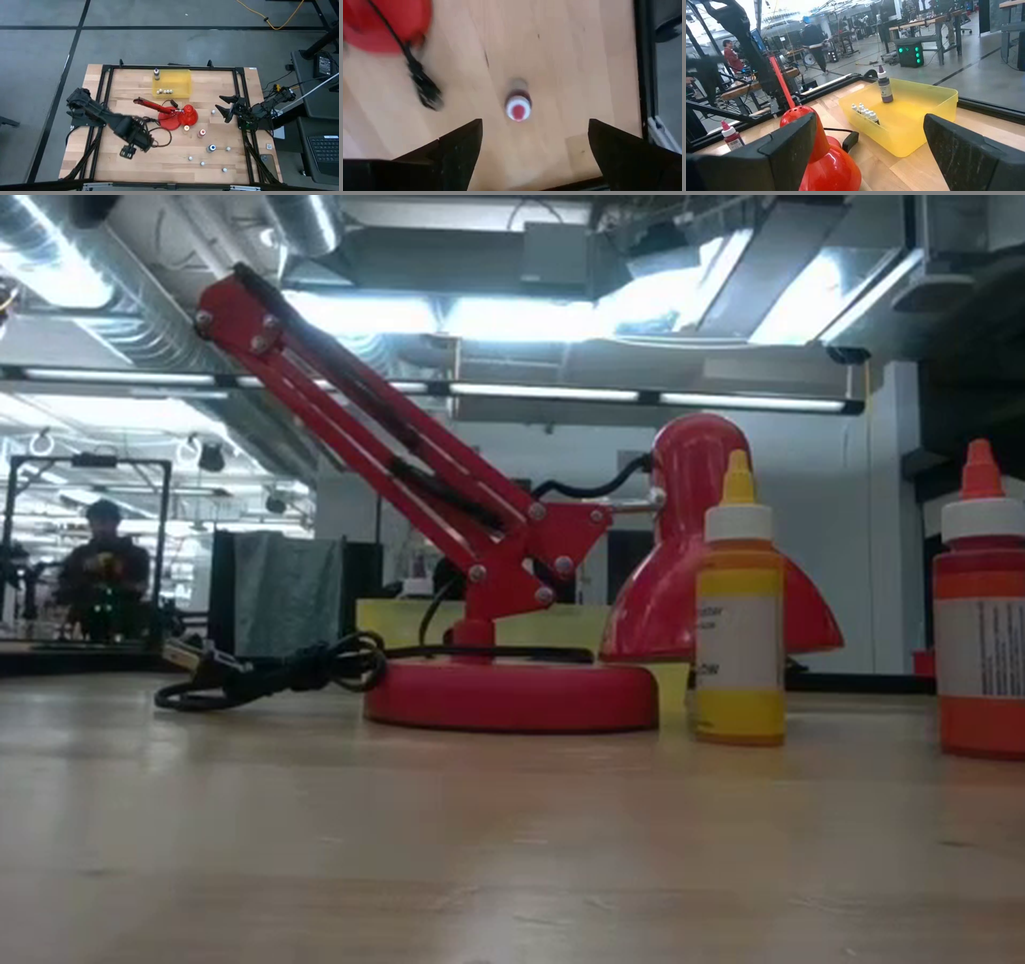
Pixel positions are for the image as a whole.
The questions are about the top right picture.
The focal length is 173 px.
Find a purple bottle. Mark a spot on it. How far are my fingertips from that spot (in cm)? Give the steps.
Where the fingertips would meet: pixel (872, 125), depth ≈ 10.9 cm
Purple bottle: pixel (884, 84), depth ≈ 51.9 cm
Forward = object depth - fingertip depth = 51.9 - 10.9 = 41.0 cm
Right of the fingertips ≈ 7.9 cm
Down from the fingertips ≈ -5.3 cm
Total distance = √(forward² + right² + down²) = √(41.0² + 7.9² + (-5.3)²) = 42.1 cm
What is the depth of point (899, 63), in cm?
369.3
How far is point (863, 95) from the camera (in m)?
0.531
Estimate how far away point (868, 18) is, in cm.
438.3
